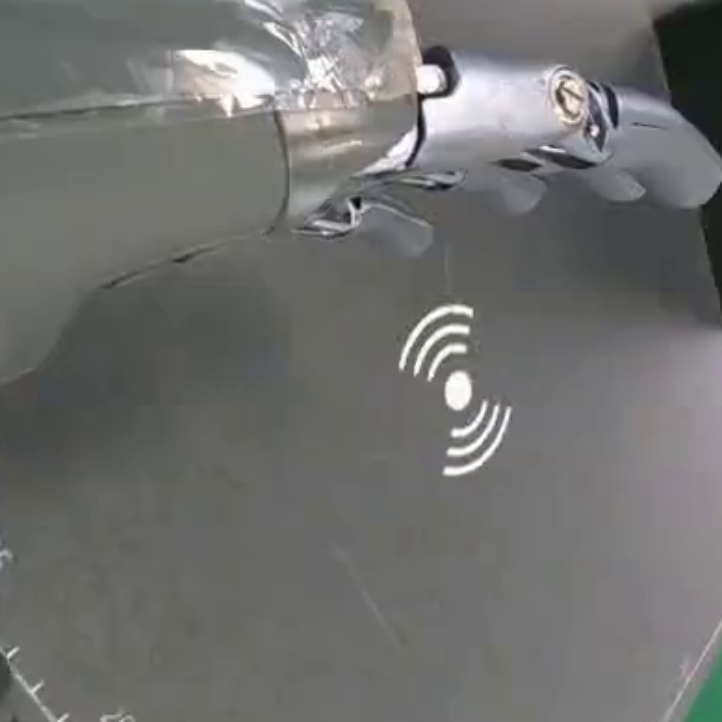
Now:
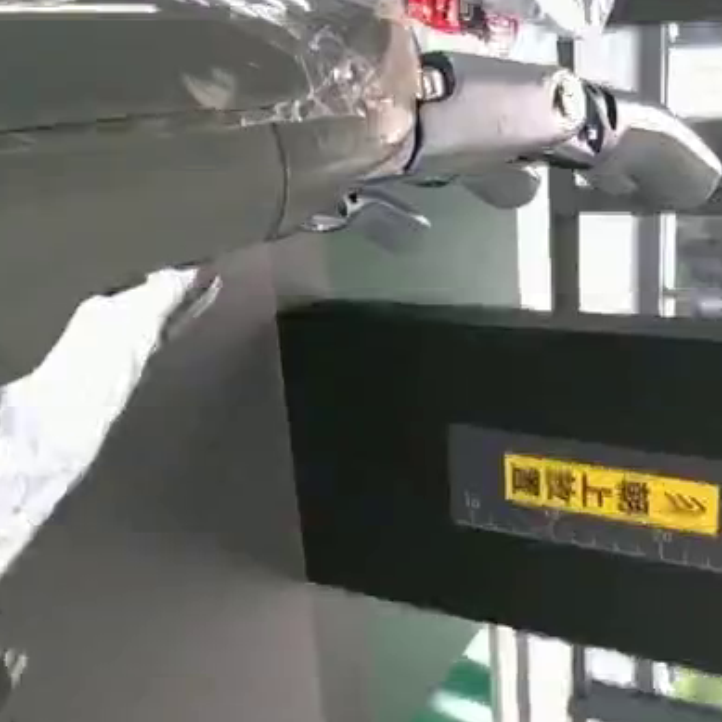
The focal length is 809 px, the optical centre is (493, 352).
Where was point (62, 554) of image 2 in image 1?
[515, 307]
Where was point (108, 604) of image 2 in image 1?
[560, 358]
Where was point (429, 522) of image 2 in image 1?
out of view
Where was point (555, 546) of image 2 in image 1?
out of view
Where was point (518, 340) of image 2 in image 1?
out of view
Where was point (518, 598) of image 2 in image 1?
out of view
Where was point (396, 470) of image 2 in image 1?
out of view
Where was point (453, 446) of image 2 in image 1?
out of view
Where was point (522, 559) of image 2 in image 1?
out of view
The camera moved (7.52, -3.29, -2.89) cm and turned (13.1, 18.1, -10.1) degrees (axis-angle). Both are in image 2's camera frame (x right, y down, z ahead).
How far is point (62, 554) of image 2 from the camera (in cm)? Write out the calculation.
Same point in image 1: (515, 307)
Lens distortion: small
With the camera's turn undone = (515, 307) rotated by (-13.1, -18.1, 10.1) degrees = (242, 477)
Shift in x = 242 − 62 = 180 px
Pixels from centre = 242 − 493 = -251 px
Depth = (focal length × move right − pixels from centre × move ahead) ÷ shift = (809 × 7.52 − (-251) × (-2.89)) ÷ 180 = (6083.68 − 725.39) ÷ 180 = 5358.29 ÷ 180 = 29.8 cm
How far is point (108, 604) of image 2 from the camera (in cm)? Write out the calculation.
Same point in image 1: (560, 358)
Lens distortion: small
With the camera's turn undone = (560, 358) rotated by (-13.1, -18.1, 10.1) degrees = (280, 539)
Shift in x = 280 − 108 = 172 px
Pixels from centre = 280 − 493 = -213 px
Depth = (focal length × move right − pixels from centre × move ahead) ÷ shift = (809 × 7.52 − (-213) × (-2.89)) ÷ 172 = (6083.68 − 615.57) ÷ 172 = 5468.11 ÷ 172 = 31.8 cm
